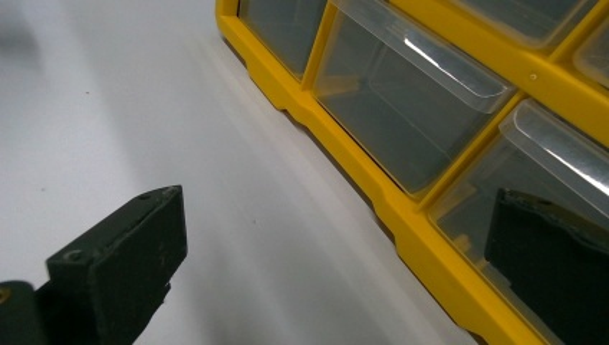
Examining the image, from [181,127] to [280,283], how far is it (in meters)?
0.125

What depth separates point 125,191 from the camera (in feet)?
0.548

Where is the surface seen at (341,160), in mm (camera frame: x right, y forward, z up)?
(25, 212, 8)

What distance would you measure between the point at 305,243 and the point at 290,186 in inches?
1.64

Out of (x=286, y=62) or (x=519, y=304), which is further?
(x=286, y=62)

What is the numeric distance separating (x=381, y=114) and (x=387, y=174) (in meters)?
0.038

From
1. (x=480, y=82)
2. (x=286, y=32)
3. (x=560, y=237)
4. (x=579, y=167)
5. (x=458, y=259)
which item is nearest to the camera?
(x=560, y=237)

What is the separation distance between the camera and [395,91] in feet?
0.572

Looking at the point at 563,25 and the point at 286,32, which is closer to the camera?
the point at 563,25

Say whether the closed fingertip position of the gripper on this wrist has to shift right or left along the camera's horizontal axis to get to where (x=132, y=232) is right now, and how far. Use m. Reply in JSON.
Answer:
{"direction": "left", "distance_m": 0.045}

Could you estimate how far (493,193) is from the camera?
0.145 meters

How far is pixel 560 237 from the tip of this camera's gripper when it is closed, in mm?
65

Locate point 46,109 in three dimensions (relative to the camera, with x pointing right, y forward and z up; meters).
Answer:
(-0.158, 0.190, 0.038)

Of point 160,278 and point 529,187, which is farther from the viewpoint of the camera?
point 529,187

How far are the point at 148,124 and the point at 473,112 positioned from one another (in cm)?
19.0

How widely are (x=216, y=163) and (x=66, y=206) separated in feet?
0.260

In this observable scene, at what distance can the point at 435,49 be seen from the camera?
0.143 m

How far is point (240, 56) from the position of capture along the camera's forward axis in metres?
0.295

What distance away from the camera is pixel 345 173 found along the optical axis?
22.3 cm

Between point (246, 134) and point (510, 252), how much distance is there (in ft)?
0.582

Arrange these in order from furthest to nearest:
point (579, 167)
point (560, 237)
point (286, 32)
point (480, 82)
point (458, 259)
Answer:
point (286, 32) → point (458, 259) → point (480, 82) → point (579, 167) → point (560, 237)

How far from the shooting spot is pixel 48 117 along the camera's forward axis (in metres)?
0.186

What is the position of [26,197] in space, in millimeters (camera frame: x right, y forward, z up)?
(-135, 150, -12)

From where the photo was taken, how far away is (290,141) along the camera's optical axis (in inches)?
9.10

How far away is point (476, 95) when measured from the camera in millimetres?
130

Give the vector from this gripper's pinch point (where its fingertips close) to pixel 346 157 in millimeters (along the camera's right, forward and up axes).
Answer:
(19, 95, 16)

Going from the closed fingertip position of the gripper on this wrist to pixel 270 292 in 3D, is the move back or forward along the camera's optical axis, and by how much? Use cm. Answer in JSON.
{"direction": "forward", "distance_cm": 3.9}
